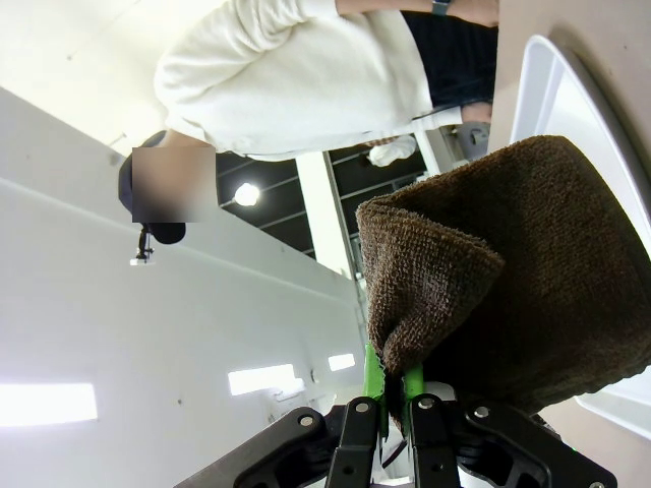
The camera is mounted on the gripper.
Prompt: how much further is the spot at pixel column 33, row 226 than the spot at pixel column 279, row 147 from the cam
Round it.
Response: about 0.6 m

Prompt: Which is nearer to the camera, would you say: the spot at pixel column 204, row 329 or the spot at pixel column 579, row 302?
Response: the spot at pixel column 579, row 302

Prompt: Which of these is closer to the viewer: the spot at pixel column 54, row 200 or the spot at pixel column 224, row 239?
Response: the spot at pixel column 54, row 200

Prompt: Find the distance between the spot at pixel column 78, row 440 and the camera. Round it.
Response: about 1.3 m

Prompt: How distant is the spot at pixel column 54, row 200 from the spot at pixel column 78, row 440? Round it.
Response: about 1.2 m

